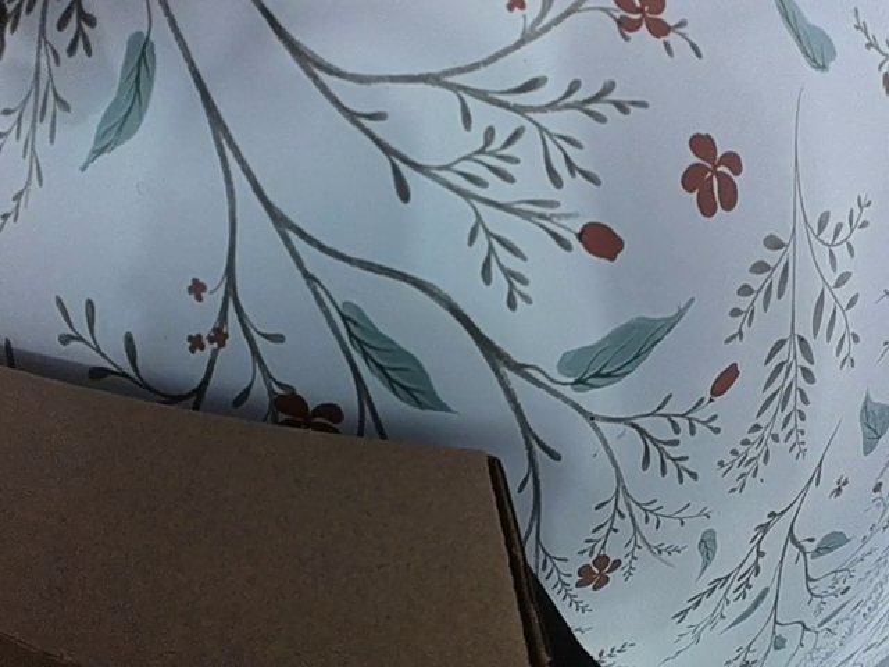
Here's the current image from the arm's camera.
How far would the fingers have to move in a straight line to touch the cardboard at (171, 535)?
roughly 2.4 in

